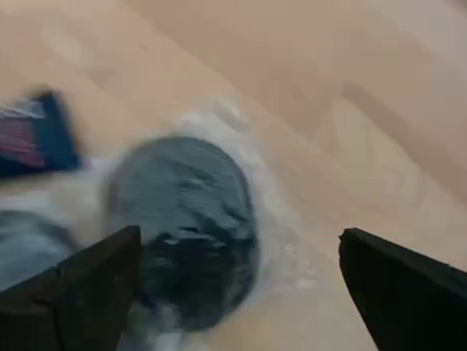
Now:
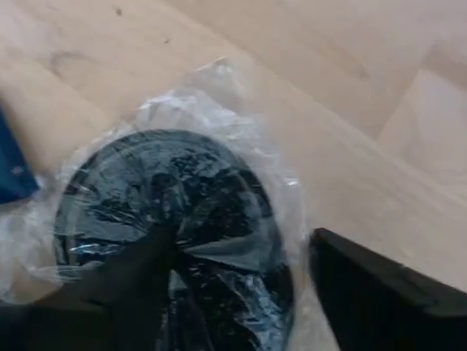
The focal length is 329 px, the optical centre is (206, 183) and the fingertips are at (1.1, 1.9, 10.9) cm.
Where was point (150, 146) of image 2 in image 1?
[177, 147]
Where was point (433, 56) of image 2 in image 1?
[347, 89]
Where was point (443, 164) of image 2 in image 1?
[352, 159]
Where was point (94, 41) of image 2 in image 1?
[126, 67]
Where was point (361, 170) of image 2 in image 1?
[300, 160]
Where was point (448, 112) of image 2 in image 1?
[355, 126]
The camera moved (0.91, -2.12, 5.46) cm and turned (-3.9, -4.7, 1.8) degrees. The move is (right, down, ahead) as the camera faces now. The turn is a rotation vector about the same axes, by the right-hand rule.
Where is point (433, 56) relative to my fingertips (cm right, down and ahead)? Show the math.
Match in image 1: (347, 89)
Lens distortion: small
Corrected for the turn = (347, 89) rotated by (3.9, 4.7, -1.8) degrees = (380, 55)
Shift in x = 380 - 433 = -53 px
Pixels from centre = 380 - 206 = 174 px
Depth = (focal length * move right - pixels from centre * move ahead) / shift = (329 * 0.91 - 174 * 5.46) / (-53) = (299.39 - 950.04) / (-53) = -650.65 / (-53) = 12.3 cm
Right of the camera = (x - centre x) * depth / focal length = (433 - 206) * 12.3 / 329 = 8.5 cm
Down from the camera = (y - centre y) * depth / focal length = (56 - 183) * 12.3 / 329 = -4.7 cm
From the fingertips = (right, down, depth) - fingertips = (8.5, -4.7, 12.3) - (1.1, 1.9, 10.9) = (7.4, -6.6, 1.4) cm
Would the fingertips close on that exact spot? no
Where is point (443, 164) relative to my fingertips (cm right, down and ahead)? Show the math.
Match in image 1: (352, 159)
Lens distortion: small
Corrected for the turn = (352, 159) rotated by (3.9, 4.7, -1.8) degrees = (386, 130)
Shift in x = 386 - 443 = -57 px
Pixels from centre = 386 - 206 = 180 px
Depth = (focal length * move right - pixels from centre * move ahead) / shift = (329 * 0.91 - 180 * 5.46) / (-57) = (299.39 - 982.8) / (-57) = -683.41 / (-57) = 12.0 cm
Right of the camera = (x - centre x) * depth / focal length = (443 - 206) * 12.0 / 329 = 8.6 cm
Down from the camera = (y - centre y) * depth / focal length = (164 - 183) * 12.0 / 329 = -0.7 cm
From the fingertips = (right, down, depth) - fingertips = (8.6, -0.7, 12.0) - (1.1, 1.9, 10.9) = (7.5, -2.6, 1.1) cm
Would the fingertips close on that exact spot? no
